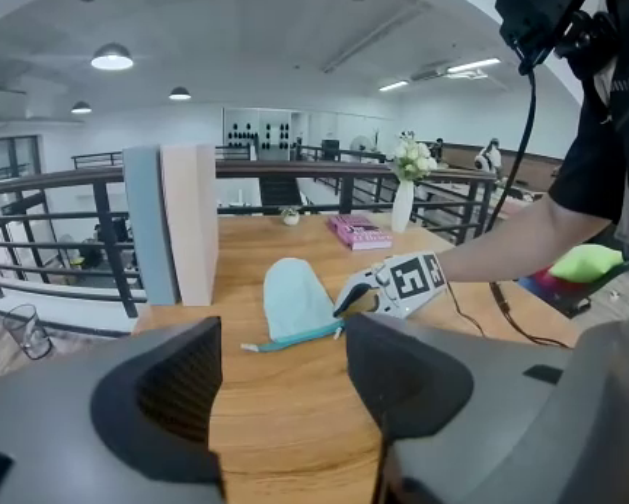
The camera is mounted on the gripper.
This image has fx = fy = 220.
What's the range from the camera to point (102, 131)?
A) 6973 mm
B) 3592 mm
B)
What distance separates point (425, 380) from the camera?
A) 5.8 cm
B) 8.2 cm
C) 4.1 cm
A)
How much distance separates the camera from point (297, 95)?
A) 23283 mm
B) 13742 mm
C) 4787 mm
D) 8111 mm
C)
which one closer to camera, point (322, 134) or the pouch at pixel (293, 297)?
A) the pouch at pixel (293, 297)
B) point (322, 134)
A)
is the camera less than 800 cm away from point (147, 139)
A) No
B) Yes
B)
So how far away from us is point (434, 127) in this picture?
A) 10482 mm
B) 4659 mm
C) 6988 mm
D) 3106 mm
B)
